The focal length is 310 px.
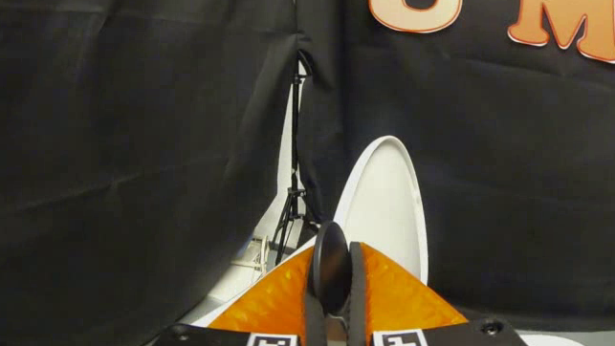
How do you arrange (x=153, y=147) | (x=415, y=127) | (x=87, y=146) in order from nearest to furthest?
1. (x=87, y=146)
2. (x=153, y=147)
3. (x=415, y=127)

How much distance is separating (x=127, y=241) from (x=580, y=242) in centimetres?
153.1

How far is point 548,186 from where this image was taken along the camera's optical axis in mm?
783

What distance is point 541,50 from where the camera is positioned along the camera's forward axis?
647mm

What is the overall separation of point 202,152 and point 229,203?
0.279 metres

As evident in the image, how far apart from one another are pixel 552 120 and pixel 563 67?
19.7 cm

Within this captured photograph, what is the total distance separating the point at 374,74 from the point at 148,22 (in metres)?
0.765

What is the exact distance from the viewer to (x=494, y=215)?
0.929 meters

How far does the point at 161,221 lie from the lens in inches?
36.18

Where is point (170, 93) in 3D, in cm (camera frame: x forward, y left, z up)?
(76.6, 38.4, 23.4)

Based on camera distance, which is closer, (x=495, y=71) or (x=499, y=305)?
(x=495, y=71)

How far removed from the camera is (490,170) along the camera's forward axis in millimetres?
888

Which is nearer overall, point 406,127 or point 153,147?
point 153,147

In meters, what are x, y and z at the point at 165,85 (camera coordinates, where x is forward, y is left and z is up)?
(0.745, 0.392, 0.252)

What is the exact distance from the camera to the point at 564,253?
799 millimetres

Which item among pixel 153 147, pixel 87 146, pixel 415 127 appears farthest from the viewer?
pixel 415 127

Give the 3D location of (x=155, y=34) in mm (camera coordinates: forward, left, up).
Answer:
(647, 407, 381)

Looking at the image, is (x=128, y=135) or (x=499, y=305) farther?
(x=499, y=305)

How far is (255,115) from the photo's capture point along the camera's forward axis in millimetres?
1059

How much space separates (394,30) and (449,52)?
20.9 cm

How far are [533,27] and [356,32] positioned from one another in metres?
0.627

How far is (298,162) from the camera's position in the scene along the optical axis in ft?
4.473

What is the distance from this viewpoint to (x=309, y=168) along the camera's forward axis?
1354 millimetres
